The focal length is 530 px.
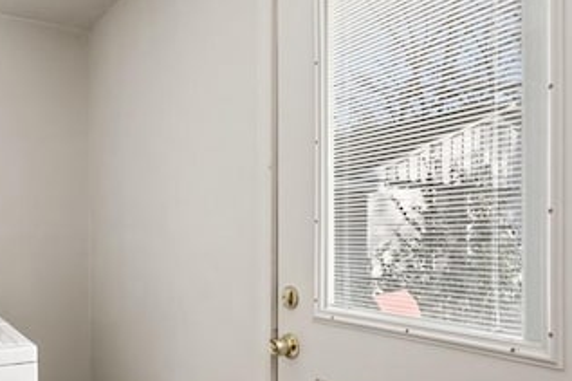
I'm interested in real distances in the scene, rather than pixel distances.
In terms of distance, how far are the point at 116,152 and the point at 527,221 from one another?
77.7 inches

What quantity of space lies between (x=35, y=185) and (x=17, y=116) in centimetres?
37

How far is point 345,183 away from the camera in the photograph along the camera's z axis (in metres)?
1.34

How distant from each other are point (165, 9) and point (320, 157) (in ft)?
3.76

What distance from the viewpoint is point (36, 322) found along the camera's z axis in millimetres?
2611

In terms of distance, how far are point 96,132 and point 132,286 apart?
93 centimetres

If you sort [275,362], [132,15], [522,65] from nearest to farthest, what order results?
[522,65] → [275,362] → [132,15]

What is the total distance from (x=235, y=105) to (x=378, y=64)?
540 mm

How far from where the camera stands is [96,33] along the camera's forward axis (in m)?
2.82

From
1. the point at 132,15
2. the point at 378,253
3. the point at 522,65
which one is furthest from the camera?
the point at 132,15

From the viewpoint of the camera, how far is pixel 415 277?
3.87 ft

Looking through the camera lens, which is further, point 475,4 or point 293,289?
point 293,289

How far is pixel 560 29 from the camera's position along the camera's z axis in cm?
99

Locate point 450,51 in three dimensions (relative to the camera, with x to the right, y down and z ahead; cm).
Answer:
(31, -27, 116)

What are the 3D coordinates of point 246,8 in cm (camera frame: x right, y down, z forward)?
(-13, -55, 167)

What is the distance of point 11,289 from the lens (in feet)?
8.35

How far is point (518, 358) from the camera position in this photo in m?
1.00

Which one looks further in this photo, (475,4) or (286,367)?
(286,367)

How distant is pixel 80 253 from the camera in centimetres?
279

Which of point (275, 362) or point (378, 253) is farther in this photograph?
point (275, 362)

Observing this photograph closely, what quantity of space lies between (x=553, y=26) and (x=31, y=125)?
245 cm

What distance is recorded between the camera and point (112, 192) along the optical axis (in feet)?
8.41

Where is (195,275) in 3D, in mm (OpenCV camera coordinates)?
(-328, 306, 1871)
